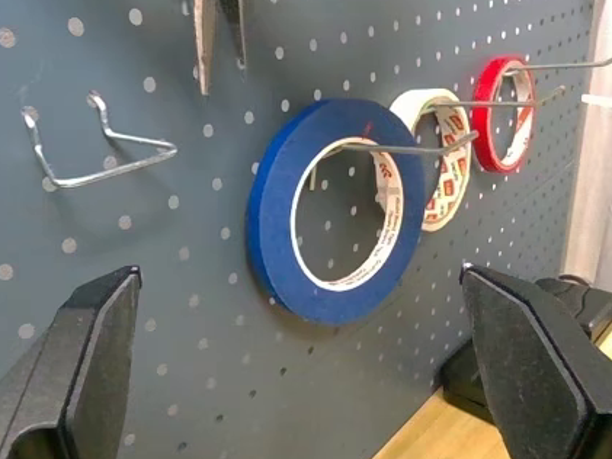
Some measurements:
What's the as-the-crow-flies distance from the surface at <60, 443> to the white roll seen at <448, 167>?
(1) 35.4 cm
(2) 23.9 cm
=> 1
What's the as-the-crow-flies distance from the surface at <80, 150> to the surface at <290, 343>?
(1) 8.6 cm
(2) 16.5 cm
=> 2
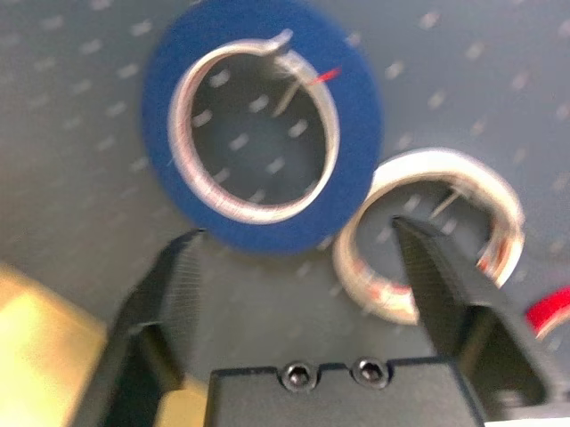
What's the as-the-crow-flies distance from the surface at <28, 409> to the blue tape roll seen at <263, 133>?
(1) 24.2 cm
(2) 12.2 cm
=> 1
What's the as-the-crow-flies distance from the surface at <64, 382> to the surface at <96, 292>?
(1) 4.7 cm
(2) 1.5 cm
(3) 2.7 cm
(4) 8.3 cm
=> 4
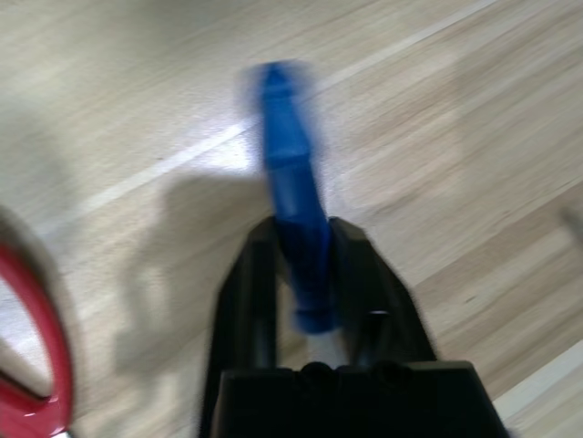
What's the as-the-crow-flies distance from the surface at <37, 355> to the surface at <50, 90>?
(1) 3.9 cm
(2) 6.4 cm
(3) 17.1 cm
(4) 10.5 cm
=> 4
What's the as-the-crow-flies distance from the surface at <106, 291> to the blue-handled screwdriver seen at <301, 209>?
(1) 4.3 cm
(2) 8.5 cm
=> 2
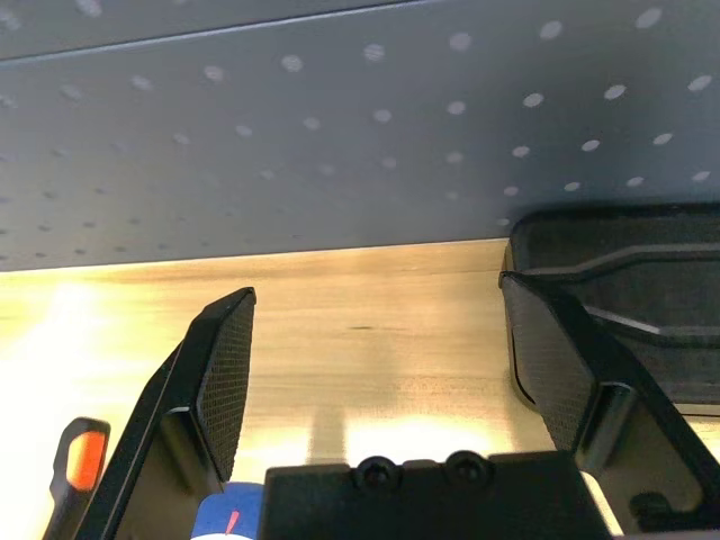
What's the as-the-crow-flies distance from the surface at <315, 18> to the surface at <682, 92>?
(1) 24.4 cm
(2) 14.9 cm
(3) 9.1 cm
(4) 40.1 cm
=> 2
What's the as-the-crow-flies distance from the surface at <412, 20> to the surface at <565, 86>?
(1) 4.9 cm
(2) 6.9 cm
=> 2
